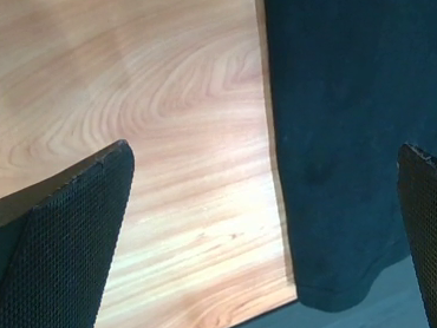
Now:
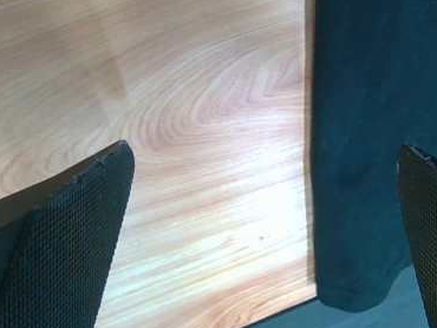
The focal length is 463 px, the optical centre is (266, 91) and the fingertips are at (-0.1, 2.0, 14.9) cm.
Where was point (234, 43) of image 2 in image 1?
[189, 36]
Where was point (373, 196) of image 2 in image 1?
[343, 192]
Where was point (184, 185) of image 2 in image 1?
[150, 180]
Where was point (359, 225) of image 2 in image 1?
[331, 222]
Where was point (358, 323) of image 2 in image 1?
[345, 327]
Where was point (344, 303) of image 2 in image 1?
[322, 304]
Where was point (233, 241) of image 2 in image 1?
[205, 238]
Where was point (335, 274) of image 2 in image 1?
[311, 273]
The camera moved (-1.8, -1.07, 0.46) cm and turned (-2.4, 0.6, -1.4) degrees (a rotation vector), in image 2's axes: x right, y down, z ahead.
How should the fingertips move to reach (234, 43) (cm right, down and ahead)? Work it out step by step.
Match in image 1: (189, 36)
Lens distortion: small
With the camera's turn undone = (189, 36) rotated by (2.4, -0.6, 1.4) degrees = (185, 14)
Parallax in x = 185 - 234 = -49 px
Pixels from centre = 185 - 266 = -81 px
Depth = (focal length × move right - pixels from centre × move ahead) / parallax = (463 × (-1.8) - (-81) × 0.46) / (-49) = (-833.4 - (-37.26)) / (-49) = -796.14 / (-49) = 16.2 cm
Right of the camera = (x - centre x) × depth / focal length = (234 - 266) × 16.2 / 463 = -1.1 cm
Down from the camera = (y - centre y) × depth / focal length = (43 - 91) × 16.2 / 463 = -1.7 cm
From the fingertips = (right, down, depth) - fingertips = (-1.1, -1.7, 16.2) - (-0.1, 2.0, 14.9) = (-1.0, -3.7, 1.3) cm
Would closing now pinch that exact spot? no
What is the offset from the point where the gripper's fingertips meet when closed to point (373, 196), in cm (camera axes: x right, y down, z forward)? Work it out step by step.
Match in image 1: (343, 192)
Lens distortion: small
With the camera's turn undone = (343, 192) rotated by (2.4, -0.6, 1.4) degrees = (335, 173)
Parallax in x = 335 - 373 = -38 px
Pixels from centre = 335 - 266 = 69 px
Depth = (focal length × move right - pixels from centre × move ahead) / parallax = (463 × (-1.8) - 69 × 0.46) / (-38) = (-833.4 - 31.74) / (-38) = -865.14 / (-38) = 22.8 cm
Right of the camera = (x - centre x) × depth / focal length = (373 - 266) × 22.8 / 463 = 5.3 cm
Down from the camera = (y - centre y) × depth / focal length = (196 - 91) × 22.8 / 463 = 5.2 cm
From the fingertips = (right, down, depth) - fingertips = (5.3, 5.2, 22.8) - (-0.1, 2.0, 14.9) = (5.4, 3.2, 7.9) cm
Would closing now pinch that exact spot? no
